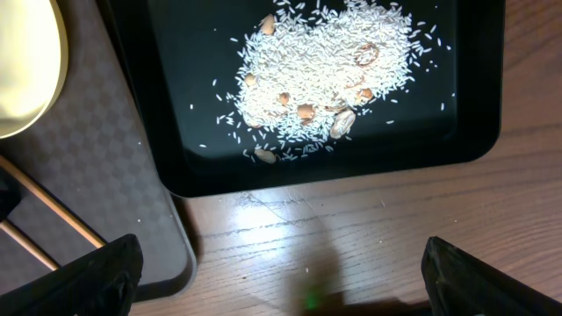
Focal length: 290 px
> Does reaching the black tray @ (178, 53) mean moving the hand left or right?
left
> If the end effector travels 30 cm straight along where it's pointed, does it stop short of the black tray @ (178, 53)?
No.
